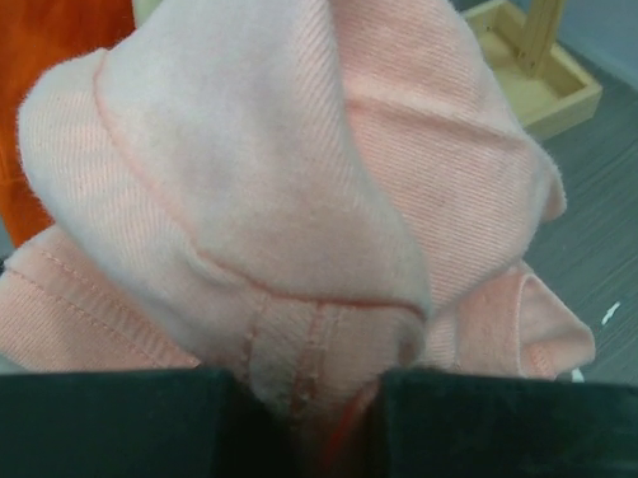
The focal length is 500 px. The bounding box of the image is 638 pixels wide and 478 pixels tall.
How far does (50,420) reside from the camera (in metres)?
0.033

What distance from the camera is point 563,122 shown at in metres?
0.664

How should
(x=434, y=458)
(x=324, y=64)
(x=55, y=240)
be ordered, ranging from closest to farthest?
(x=434, y=458), (x=324, y=64), (x=55, y=240)

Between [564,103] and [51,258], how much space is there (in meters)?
0.687

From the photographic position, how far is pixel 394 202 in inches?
3.27

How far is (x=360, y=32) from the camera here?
0.081 metres

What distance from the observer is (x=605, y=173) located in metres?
0.632

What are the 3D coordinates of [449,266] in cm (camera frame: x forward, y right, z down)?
(8.4, 2.2, 0.5)

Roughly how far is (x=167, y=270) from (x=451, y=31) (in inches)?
2.41

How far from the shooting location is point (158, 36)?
0.286 feet

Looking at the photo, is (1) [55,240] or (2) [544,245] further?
(2) [544,245]

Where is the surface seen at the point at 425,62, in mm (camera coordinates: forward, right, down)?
(83, 18, -30)

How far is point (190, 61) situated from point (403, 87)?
3.6 centimetres

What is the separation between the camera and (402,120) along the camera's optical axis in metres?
0.083

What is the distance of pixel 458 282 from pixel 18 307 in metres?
0.081

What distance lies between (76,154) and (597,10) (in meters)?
0.843

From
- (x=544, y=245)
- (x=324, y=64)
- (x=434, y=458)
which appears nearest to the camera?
(x=434, y=458)

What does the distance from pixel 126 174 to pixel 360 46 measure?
4.4 cm

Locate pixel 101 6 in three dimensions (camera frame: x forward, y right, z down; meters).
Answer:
(0.370, -0.163, -0.173)

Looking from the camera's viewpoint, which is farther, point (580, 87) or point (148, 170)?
point (580, 87)

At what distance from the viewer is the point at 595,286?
1.853ft

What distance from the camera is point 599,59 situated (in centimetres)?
73.4

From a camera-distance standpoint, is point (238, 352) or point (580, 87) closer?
point (238, 352)
